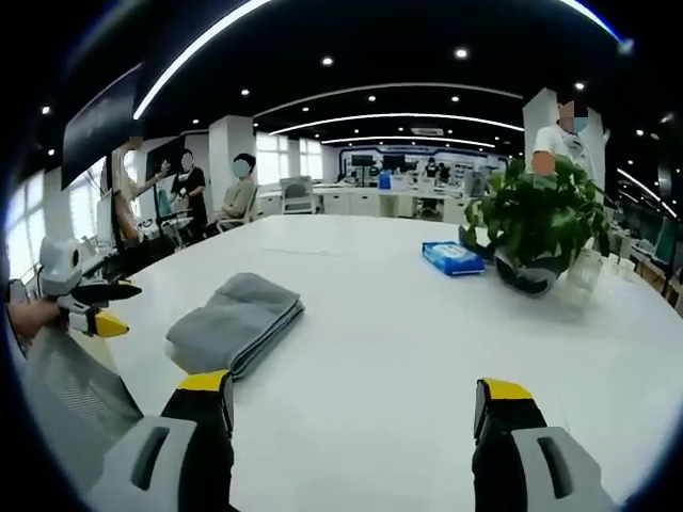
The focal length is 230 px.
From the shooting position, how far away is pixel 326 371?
0.26m

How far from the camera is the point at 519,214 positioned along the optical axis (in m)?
0.36

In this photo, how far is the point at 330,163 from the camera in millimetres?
5746

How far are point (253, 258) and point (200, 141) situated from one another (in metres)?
4.30

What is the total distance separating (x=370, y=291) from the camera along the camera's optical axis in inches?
17.28

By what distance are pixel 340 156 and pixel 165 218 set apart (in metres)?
5.29

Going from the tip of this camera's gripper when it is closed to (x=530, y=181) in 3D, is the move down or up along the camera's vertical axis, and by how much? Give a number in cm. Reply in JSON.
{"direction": "up", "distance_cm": 23.3}

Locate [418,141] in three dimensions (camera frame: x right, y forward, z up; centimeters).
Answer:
(184.8, 519.4, 352.2)

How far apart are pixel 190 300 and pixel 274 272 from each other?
22.1 cm

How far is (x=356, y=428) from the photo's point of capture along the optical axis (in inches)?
7.19

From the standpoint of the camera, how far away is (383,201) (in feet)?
9.22

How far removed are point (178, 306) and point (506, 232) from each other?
0.72 meters

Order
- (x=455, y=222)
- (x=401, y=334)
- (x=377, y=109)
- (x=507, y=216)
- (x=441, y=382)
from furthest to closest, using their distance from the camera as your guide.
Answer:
(x=377, y=109), (x=455, y=222), (x=507, y=216), (x=401, y=334), (x=441, y=382)

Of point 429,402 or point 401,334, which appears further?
point 401,334

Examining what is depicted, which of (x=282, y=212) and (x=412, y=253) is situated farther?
(x=282, y=212)

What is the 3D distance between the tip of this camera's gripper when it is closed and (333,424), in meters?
0.12

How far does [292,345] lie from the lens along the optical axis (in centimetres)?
30.1

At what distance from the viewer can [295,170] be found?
5270 mm

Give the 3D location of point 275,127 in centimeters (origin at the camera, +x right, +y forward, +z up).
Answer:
(-175.3, 427.6, 335.4)

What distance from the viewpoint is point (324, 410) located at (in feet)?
0.67

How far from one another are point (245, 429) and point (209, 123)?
4752 millimetres

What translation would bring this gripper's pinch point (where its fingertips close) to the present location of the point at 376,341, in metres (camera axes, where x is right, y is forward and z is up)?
(0.024, 0.178, -0.045)

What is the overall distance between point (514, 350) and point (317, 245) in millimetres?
624

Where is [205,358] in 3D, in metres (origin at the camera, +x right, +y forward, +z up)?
(-0.190, 0.233, -0.115)

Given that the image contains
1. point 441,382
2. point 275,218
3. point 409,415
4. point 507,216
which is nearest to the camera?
point 409,415

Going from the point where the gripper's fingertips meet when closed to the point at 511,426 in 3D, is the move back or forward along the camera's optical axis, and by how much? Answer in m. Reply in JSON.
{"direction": "back", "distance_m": 0.077}

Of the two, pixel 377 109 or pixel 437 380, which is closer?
pixel 437 380
